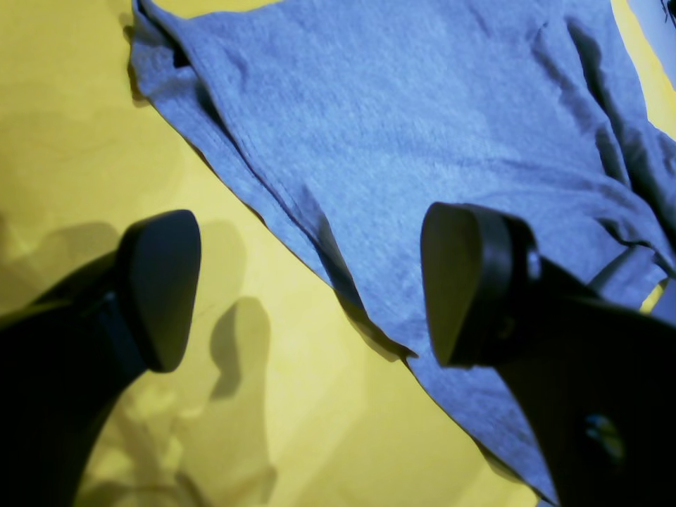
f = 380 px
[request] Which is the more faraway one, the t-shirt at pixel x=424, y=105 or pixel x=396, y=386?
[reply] The t-shirt at pixel x=424, y=105
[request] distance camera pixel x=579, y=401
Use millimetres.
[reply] Roughly 64 mm
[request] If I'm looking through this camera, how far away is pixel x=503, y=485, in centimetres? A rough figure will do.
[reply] Roughly 27 cm
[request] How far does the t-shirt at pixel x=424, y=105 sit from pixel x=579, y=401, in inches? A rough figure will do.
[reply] Roughly 9 in
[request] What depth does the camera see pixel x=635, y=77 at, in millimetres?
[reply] Roughly 412 mm
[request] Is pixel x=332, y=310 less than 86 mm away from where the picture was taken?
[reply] No
